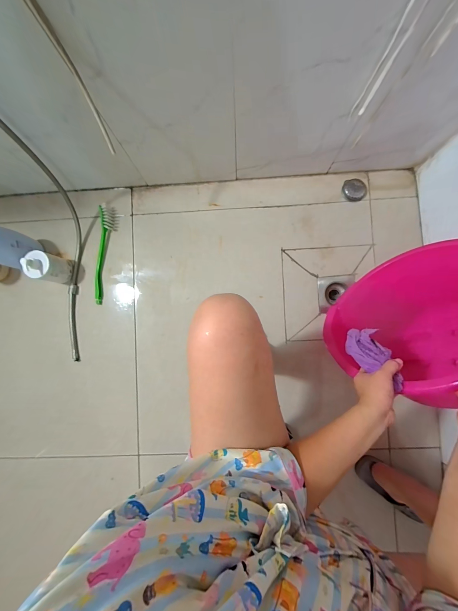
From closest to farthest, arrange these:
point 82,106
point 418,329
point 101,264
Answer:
point 82,106
point 418,329
point 101,264

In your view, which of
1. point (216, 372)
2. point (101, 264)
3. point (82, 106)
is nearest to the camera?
point (216, 372)

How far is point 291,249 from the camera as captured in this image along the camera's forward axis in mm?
806

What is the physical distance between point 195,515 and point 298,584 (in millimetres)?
100

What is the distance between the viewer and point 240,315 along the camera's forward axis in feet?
1.020

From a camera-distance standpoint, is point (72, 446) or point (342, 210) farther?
point (72, 446)

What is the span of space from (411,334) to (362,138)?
1.829ft

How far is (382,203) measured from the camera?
2.656ft

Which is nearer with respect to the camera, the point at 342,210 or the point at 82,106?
the point at 82,106

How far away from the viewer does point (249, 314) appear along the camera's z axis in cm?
31.6

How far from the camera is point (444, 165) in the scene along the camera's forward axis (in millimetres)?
691

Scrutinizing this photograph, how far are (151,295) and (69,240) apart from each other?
1.261 feet

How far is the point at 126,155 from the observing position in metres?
0.674

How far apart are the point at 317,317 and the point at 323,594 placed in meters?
0.662

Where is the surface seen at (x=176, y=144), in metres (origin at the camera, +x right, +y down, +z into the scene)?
(-0.141, -0.430, 0.632)

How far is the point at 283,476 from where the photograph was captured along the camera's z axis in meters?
0.316

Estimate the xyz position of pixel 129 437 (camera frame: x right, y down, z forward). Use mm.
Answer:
(-469, 622, 1117)

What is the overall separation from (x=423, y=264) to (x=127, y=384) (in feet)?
3.721

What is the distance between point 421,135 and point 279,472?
2.906 ft

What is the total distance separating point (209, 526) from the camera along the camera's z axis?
21.0 centimetres

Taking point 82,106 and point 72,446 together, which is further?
point 72,446

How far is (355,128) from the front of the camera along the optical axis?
614mm

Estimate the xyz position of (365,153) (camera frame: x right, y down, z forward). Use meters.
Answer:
(0.401, -0.448, 0.699)
